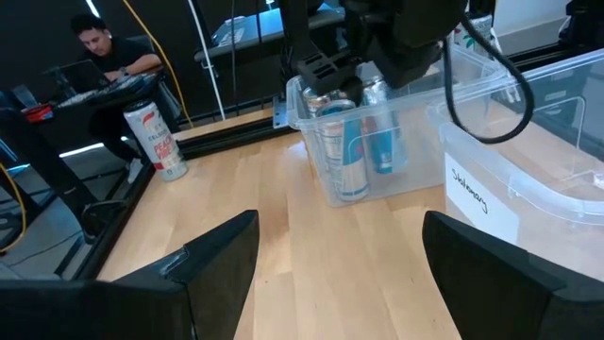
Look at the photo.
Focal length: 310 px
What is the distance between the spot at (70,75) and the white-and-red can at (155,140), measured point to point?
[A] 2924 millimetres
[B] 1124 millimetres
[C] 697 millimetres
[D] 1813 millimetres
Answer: D
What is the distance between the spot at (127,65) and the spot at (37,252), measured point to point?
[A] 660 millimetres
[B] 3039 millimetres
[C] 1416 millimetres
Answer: C
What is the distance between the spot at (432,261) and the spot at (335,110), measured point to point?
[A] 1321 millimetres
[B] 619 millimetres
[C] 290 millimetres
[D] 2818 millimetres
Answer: C
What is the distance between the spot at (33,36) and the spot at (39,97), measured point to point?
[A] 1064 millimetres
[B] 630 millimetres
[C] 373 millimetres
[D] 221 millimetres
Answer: B
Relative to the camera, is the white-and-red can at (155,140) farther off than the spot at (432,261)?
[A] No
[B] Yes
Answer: B
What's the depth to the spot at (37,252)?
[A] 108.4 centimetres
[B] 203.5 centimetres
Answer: B
